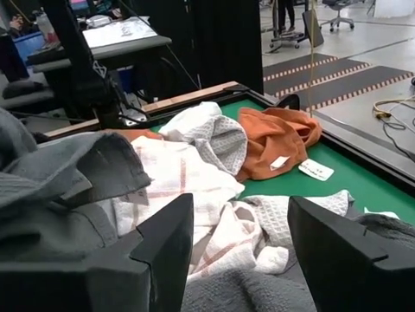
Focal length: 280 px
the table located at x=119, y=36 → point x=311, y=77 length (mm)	2600
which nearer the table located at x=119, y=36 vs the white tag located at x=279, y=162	white tag
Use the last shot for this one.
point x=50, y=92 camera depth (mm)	945
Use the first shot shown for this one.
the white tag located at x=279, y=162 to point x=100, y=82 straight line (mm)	421
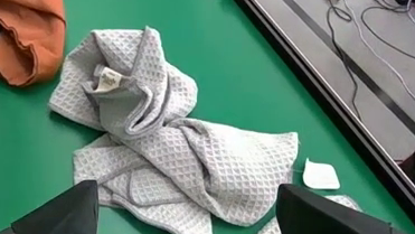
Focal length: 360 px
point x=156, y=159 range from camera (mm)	376
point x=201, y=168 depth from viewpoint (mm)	372
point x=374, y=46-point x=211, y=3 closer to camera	point x=211, y=3
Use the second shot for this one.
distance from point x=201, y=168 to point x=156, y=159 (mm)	47
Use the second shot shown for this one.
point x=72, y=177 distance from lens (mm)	367
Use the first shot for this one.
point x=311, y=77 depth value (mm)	3161
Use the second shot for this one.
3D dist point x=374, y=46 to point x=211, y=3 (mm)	1982
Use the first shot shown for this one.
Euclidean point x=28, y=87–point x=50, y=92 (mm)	90
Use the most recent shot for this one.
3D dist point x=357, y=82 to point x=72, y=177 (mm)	1968
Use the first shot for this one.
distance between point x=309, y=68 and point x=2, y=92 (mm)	3478
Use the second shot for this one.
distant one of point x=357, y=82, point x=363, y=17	point x=363, y=17
